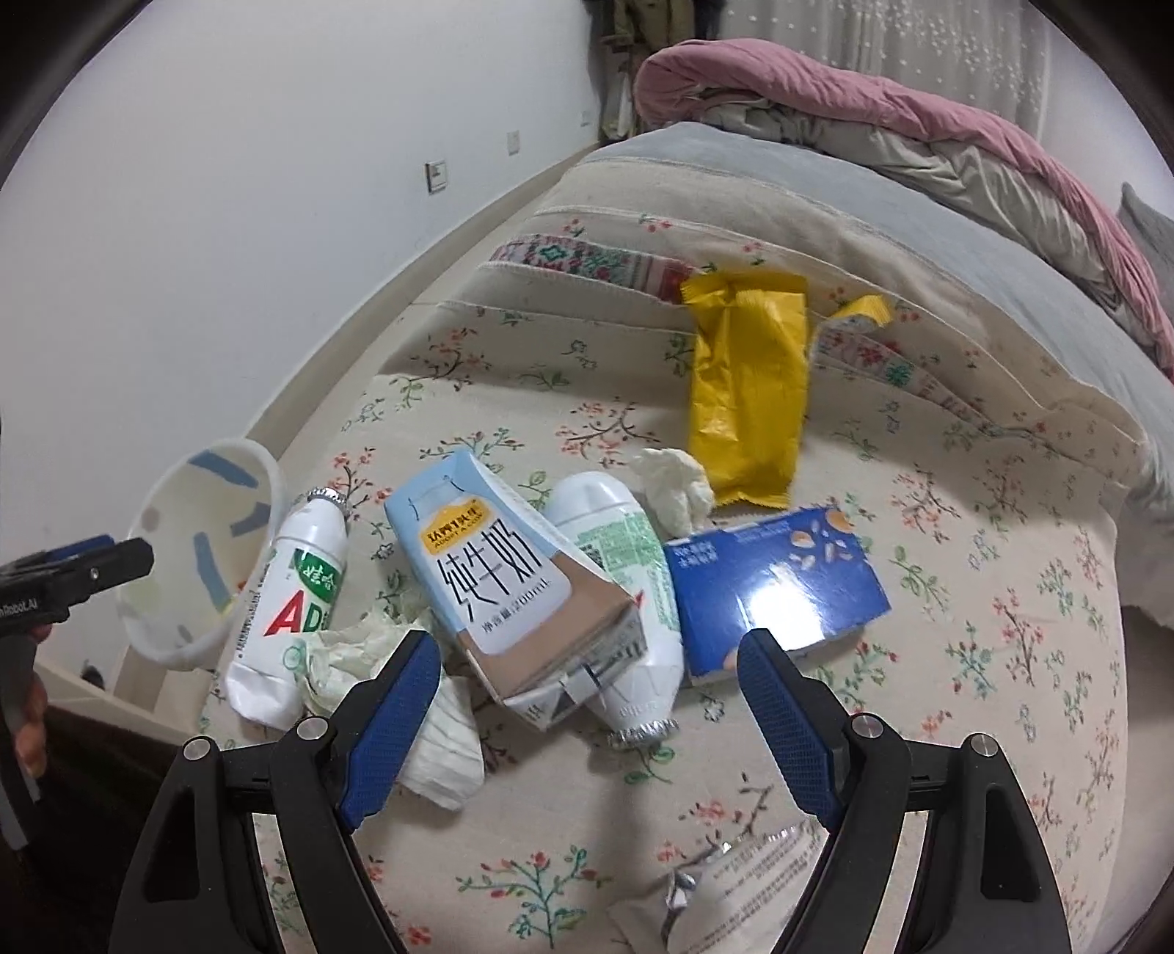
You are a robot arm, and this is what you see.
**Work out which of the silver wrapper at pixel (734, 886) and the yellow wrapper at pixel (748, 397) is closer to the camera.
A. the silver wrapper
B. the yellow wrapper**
A

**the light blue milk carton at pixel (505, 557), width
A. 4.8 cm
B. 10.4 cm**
A

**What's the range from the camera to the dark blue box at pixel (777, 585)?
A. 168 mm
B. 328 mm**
A

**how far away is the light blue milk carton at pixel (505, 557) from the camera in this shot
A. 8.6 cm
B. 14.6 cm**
B

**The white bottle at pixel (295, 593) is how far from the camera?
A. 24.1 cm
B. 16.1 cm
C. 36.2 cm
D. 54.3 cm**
B

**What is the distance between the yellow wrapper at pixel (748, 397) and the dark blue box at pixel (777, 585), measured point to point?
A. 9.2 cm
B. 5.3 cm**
A

